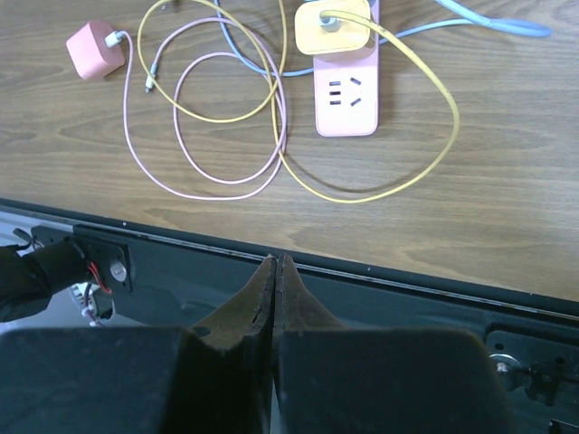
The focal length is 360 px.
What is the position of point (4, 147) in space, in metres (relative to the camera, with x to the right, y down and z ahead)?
(-0.405, -0.102, 0.500)

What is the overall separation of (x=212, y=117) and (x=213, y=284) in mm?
183

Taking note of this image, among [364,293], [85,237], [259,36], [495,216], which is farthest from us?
[85,237]

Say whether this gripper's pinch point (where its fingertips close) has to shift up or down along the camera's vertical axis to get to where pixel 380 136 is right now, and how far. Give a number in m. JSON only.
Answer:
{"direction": "up", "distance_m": 0.083}

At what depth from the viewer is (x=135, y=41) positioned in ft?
1.146

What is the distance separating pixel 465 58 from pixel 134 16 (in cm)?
29.9

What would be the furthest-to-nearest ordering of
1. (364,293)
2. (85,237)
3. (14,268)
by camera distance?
(85,237), (14,268), (364,293)

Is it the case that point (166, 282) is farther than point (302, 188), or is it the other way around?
point (166, 282)

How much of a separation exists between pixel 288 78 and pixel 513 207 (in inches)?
7.79

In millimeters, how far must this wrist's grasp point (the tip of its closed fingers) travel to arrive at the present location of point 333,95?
151

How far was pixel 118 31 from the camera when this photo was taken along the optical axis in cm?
34.9

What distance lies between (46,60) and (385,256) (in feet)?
1.433

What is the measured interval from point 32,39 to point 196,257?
1.041 ft

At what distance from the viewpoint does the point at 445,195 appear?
269mm

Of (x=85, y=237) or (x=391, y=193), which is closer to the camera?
(x=391, y=193)

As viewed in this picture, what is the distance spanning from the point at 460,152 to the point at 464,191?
0.095 ft

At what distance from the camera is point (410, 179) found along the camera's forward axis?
277mm

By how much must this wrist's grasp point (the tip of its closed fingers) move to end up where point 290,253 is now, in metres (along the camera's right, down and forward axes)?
(0.005, 0.014, 0.197)

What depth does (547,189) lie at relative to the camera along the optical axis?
239 mm

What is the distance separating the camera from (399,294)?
310mm

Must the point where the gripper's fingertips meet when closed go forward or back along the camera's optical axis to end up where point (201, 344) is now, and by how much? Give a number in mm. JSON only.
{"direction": "back", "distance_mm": 109}

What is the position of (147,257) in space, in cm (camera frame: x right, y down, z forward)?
(-17.6, 4.6, 43.8)

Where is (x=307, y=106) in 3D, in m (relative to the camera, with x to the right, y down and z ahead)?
(0.013, -0.093, 0.294)

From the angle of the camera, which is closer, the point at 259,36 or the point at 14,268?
the point at 259,36

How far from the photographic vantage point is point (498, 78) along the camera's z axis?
9.12 inches

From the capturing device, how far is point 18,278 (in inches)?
15.52

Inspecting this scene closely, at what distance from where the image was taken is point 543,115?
0.228 meters
